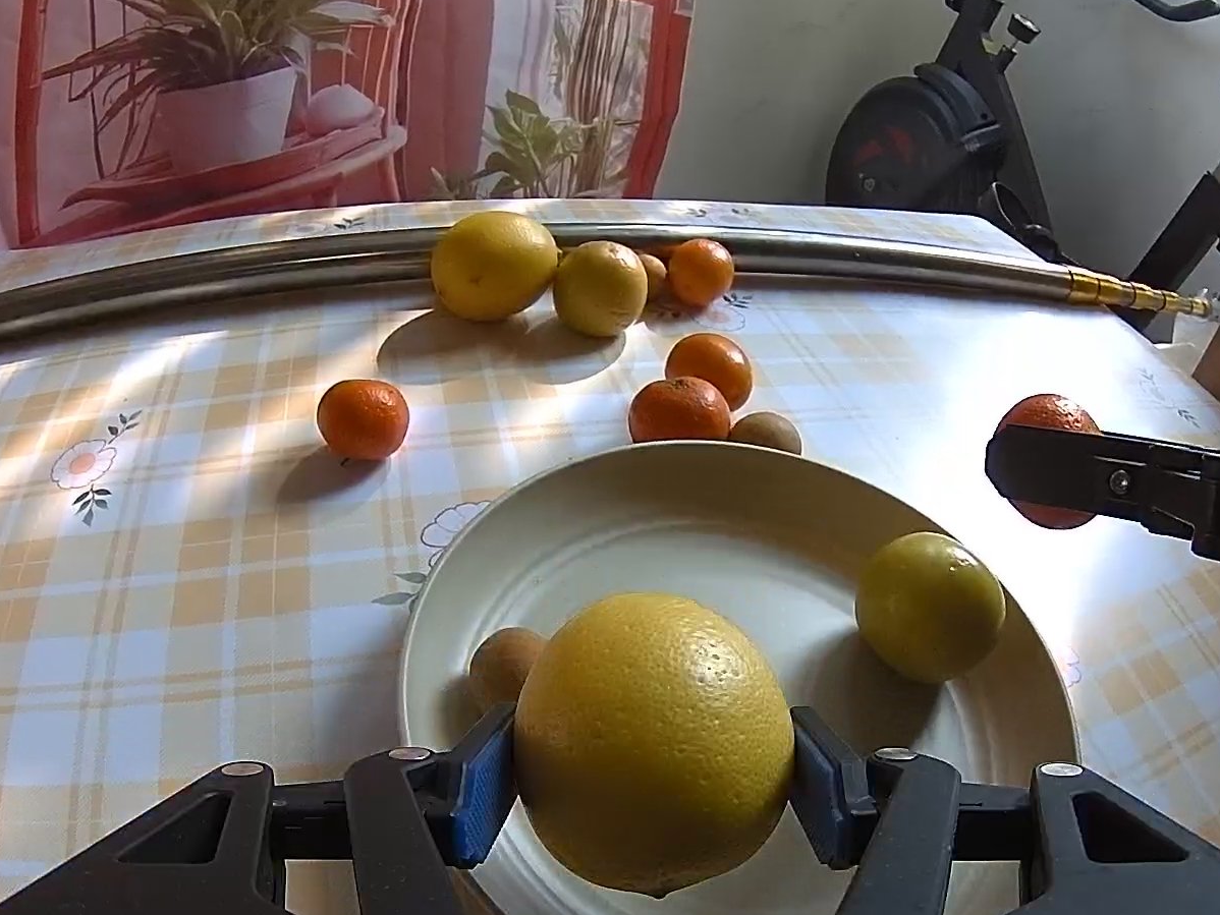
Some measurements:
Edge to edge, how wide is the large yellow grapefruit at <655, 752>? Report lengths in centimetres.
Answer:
4.6 cm
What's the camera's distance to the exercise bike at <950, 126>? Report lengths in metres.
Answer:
1.069 m
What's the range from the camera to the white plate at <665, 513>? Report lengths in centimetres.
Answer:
25.6 cm
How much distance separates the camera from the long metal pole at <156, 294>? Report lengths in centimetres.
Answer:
31.3 cm
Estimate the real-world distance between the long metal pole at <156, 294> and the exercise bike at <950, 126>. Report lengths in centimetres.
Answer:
121.2 cm
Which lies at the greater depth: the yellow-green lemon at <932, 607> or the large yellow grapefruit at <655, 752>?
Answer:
The yellow-green lemon
